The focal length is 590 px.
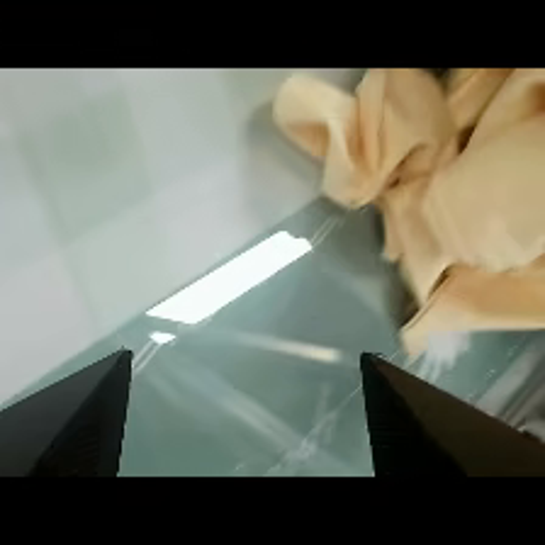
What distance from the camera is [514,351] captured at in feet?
1.632

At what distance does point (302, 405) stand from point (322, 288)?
0.215 feet

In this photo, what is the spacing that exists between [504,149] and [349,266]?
9.4 cm

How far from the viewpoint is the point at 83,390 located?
9.3 cm

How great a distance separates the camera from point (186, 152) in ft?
0.695

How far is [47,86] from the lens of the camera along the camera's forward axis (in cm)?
17.4

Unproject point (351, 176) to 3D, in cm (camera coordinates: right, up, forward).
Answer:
(4.1, 4.5, 24.8)

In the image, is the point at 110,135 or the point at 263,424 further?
the point at 263,424

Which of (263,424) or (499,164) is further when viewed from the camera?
(263,424)

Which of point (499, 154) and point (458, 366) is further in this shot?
point (458, 366)

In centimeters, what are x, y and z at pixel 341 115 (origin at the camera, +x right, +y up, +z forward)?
(3.6, 6.8, 23.8)

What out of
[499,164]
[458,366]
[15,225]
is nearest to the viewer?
[15,225]

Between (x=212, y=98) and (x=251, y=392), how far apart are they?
0.447 ft

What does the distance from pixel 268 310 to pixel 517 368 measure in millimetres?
341

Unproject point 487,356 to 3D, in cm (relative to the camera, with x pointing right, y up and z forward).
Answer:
(18.4, -5.9, 46.1)

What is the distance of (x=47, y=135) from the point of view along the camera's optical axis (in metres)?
0.177

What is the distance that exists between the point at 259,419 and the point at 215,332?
0.063 meters

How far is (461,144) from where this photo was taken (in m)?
0.259

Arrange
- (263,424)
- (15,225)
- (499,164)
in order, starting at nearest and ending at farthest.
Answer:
(15,225) → (499,164) → (263,424)

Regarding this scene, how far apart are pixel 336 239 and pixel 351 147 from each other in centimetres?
5.2

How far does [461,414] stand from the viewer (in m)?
0.087

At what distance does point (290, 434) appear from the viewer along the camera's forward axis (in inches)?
12.17

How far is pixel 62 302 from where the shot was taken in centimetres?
19.6
